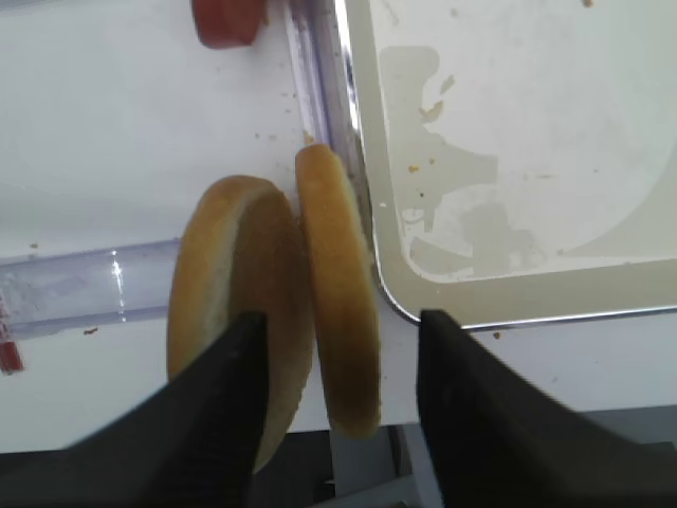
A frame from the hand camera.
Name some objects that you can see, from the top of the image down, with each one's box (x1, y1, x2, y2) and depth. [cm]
red object: [193, 0, 266, 49]; 15.6 cm
beige tray: [332, 0, 677, 327]; 20.3 cm
red object: [0, 297, 23, 375]; 25.2 cm

